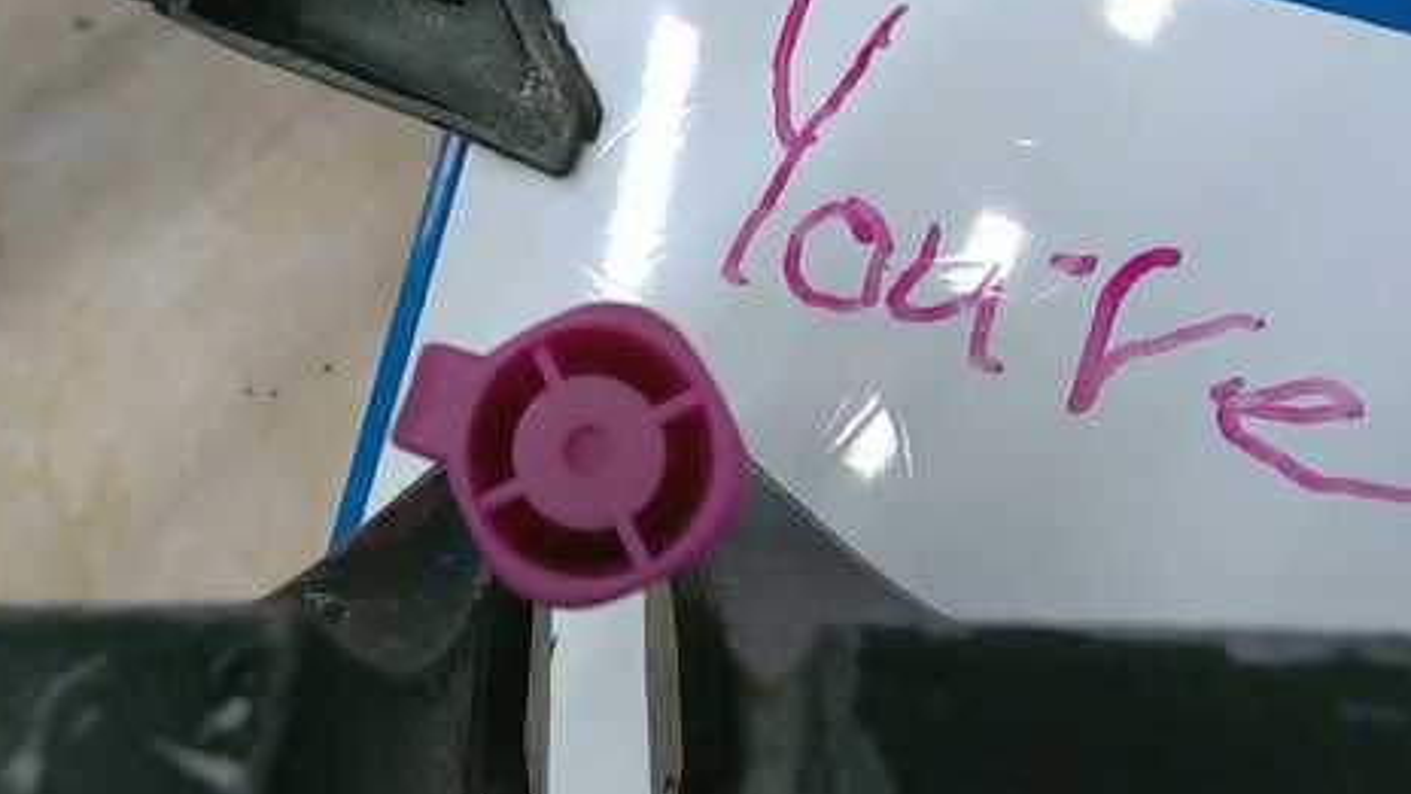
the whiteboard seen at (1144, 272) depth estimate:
17 centimetres
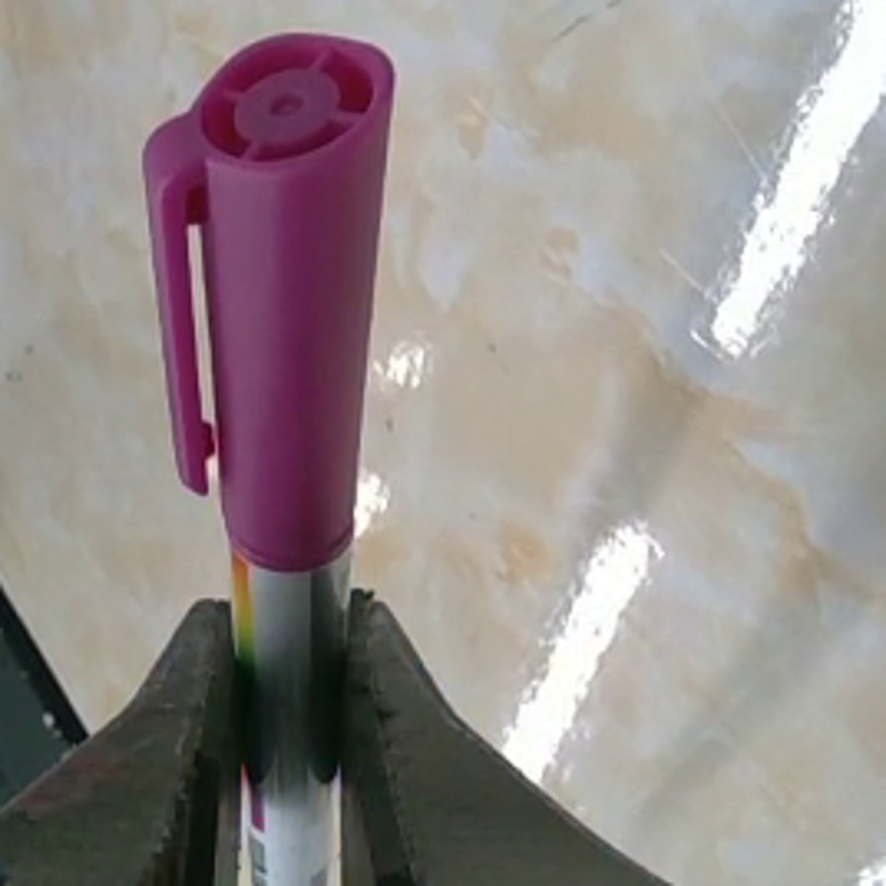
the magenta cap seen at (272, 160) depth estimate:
7 centimetres
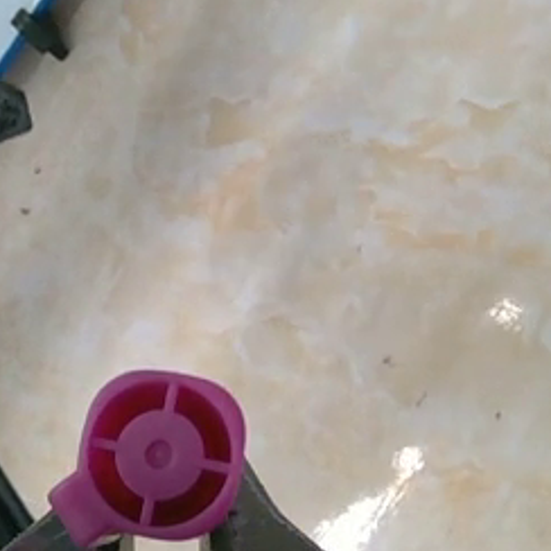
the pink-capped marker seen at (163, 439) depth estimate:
9 centimetres
